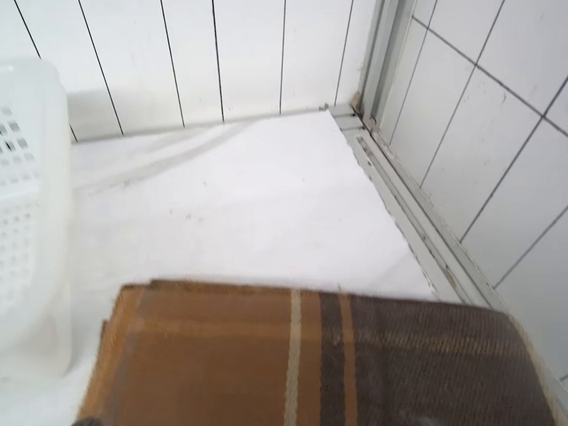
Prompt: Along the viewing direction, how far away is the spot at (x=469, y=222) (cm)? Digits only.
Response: 34.0

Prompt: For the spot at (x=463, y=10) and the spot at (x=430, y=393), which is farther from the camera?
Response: spot at (x=463, y=10)

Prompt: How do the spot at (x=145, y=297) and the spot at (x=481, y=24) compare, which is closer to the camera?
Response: spot at (x=145, y=297)

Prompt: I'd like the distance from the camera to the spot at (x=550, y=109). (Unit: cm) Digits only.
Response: 26.8

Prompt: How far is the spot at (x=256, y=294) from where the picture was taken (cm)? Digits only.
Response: 22.1

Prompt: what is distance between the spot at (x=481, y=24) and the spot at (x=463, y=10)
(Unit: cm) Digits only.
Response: 2.8

